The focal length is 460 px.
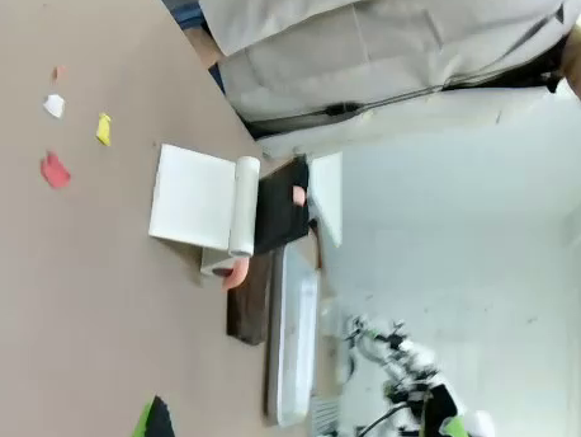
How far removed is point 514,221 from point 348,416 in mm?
2222

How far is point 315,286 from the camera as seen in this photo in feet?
3.790

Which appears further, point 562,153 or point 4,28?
point 562,153

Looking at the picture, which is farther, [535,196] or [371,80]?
[535,196]

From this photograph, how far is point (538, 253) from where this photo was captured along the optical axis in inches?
143.04

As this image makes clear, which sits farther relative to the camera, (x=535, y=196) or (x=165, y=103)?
(x=535, y=196)

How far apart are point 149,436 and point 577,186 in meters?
3.835

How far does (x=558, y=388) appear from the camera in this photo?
3.147 meters

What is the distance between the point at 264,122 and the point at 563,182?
3.199 metres

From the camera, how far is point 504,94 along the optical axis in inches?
29.43

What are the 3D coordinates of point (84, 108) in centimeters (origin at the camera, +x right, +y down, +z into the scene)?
(-17.0, -9.4, 35.0)

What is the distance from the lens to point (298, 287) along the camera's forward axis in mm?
1052

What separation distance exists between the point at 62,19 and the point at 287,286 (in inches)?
28.58

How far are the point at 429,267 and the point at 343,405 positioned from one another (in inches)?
55.71

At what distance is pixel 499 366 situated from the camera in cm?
337.7

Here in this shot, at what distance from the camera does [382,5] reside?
2.186 ft

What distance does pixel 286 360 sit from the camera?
0.913 metres

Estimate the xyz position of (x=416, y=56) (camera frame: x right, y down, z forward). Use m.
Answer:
(0.207, -0.265, 0.703)

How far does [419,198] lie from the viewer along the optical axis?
3.809m

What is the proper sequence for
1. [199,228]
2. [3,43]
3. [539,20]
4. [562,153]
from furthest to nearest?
[562,153]
[539,20]
[199,228]
[3,43]

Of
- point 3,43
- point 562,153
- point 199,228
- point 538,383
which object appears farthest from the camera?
point 538,383

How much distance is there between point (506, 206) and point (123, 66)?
3780 millimetres

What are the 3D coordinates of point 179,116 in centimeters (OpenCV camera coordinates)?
(-12.9, -12.1, 52.2)
